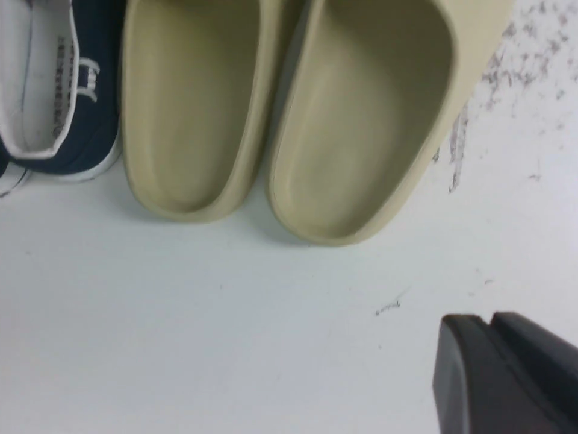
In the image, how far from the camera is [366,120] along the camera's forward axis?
340 mm

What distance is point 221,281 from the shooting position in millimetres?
372

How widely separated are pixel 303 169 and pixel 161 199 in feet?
0.311

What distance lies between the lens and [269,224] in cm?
36.8

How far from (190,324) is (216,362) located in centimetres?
3.2

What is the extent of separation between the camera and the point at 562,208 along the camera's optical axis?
1.130 ft

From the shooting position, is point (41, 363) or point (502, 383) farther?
point (41, 363)

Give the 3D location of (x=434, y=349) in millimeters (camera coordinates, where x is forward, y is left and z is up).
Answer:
(355, -92, -84)

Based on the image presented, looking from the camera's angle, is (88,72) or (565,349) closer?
(565,349)

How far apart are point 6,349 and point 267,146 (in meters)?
0.246

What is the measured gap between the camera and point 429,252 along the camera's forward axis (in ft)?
1.162

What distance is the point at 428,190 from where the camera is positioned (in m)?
0.354

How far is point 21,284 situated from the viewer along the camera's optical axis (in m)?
0.392

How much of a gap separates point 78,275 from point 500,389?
35.2 centimetres

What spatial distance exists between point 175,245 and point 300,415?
143 mm

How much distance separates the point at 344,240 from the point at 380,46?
0.118m

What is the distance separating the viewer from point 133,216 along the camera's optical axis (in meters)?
0.380

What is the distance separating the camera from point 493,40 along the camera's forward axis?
31.4cm

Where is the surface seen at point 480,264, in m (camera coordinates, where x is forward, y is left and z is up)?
(0.350, -0.119, -0.030)

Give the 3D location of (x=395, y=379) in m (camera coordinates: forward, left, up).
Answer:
(0.358, -0.069, -0.105)
